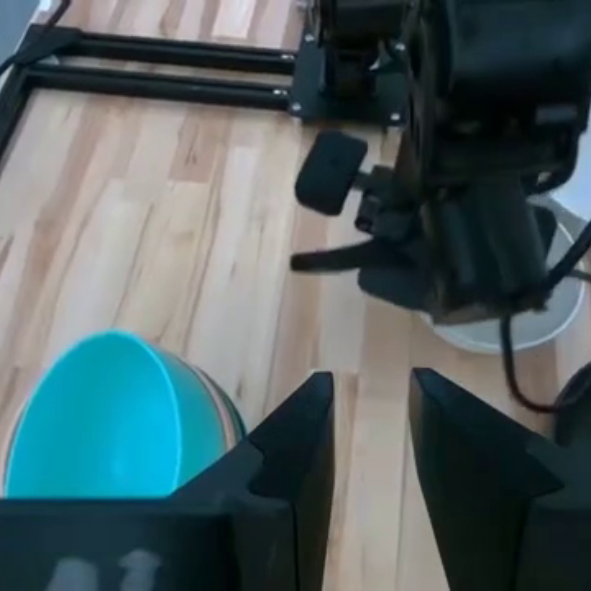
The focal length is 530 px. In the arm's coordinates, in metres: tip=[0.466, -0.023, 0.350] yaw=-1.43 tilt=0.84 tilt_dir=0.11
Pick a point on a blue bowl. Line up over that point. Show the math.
Blue bowl: at (120, 435)
Going straight down, the gripper lands at: (323, 536)
Gap right in the image: about -0.127 m
Gap up in the image: about 0.046 m
Image right, in the arm's axes = (cos(yaw), sin(yaw)) = (cos(-1.43), sin(-1.43)) = (0.140, -0.990)
Image up, in the arm's axes = (-sin(yaw), cos(yaw)) = (0.990, 0.140)
Move = gap right * image right + gap up * image up = -0.127 * (0.140, -0.990) + 0.046 * (0.990, 0.140) = (0.028, 0.132) m
Goal = tip + move = (0.466, -0.023) + (0.028, 0.132) = (0.494, 0.109) m
Distance to move = sqrt(0.028^2 + 0.132^2) = 0.135 m
Lined up already (within 0.02 m)? 0.135 >= 0.02, so no
